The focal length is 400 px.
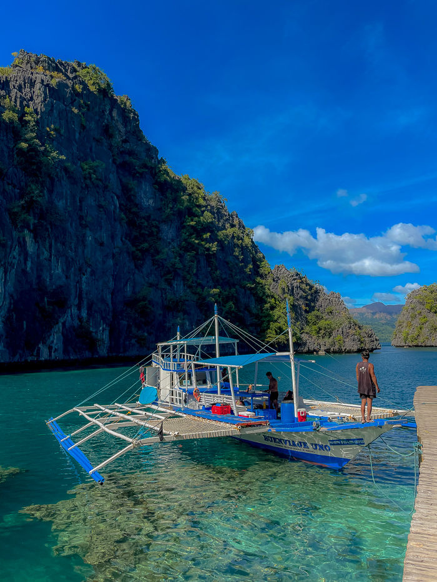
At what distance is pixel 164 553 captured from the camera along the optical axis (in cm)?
828

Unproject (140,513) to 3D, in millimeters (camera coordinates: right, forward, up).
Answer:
(-1966, 10078, -5637)

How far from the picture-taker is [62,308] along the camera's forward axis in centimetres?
6406

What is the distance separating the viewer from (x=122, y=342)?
74.3 m

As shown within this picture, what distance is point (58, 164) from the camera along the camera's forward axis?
214 ft

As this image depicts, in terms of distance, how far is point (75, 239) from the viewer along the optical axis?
2650 inches

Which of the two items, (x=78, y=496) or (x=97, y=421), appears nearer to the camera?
(x=78, y=496)

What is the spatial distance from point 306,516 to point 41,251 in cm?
6037

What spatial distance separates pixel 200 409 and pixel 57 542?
917cm

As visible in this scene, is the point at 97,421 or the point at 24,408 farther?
the point at 24,408

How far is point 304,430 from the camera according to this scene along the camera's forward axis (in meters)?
13.4

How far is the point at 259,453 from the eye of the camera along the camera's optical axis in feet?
51.4

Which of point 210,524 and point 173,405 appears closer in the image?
point 210,524

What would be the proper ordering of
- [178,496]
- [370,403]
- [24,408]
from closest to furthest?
1. [178,496]
2. [370,403]
3. [24,408]

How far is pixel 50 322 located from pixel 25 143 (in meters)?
26.9

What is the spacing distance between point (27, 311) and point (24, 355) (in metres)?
6.42

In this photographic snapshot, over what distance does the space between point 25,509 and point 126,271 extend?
69.2 meters

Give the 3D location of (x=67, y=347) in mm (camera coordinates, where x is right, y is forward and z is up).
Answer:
(-24411, 64250, -9060)

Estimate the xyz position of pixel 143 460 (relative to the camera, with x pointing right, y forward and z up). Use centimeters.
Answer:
(-287, 1520, -645)

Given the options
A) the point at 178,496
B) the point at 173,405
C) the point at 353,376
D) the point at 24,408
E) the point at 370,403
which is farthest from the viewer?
the point at 353,376

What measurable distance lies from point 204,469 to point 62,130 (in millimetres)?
68504

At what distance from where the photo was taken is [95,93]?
3046 inches

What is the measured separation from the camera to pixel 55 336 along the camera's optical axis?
6241cm
